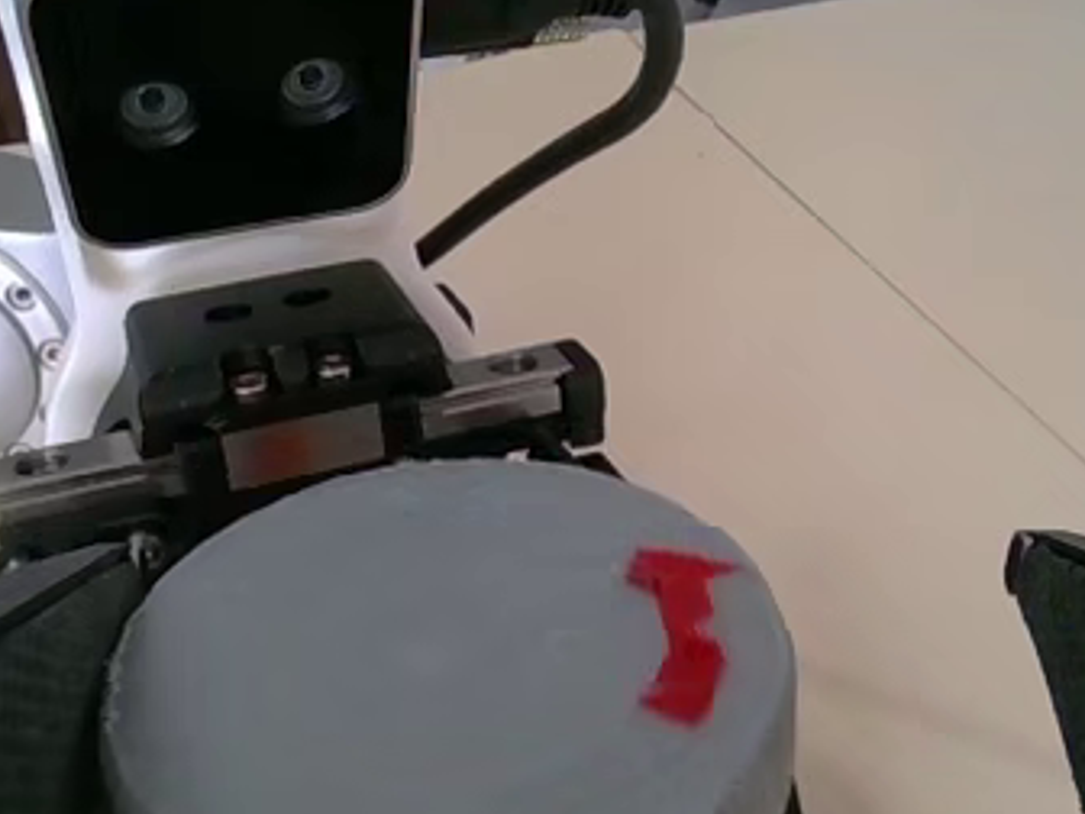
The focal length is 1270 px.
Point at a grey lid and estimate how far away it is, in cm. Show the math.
Position in the image: (402, 789)
Edge pixels: (108, 736), (792, 736)
Apparent span = 792 - 108 = 684 px
Real span: about 4.5 cm
Distance from the camera = focal length * real span / apparent span = 1270 * 4.5 / 684 = 8.4 cm
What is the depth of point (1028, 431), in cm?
40.3
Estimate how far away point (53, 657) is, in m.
0.081
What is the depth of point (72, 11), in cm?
12.7
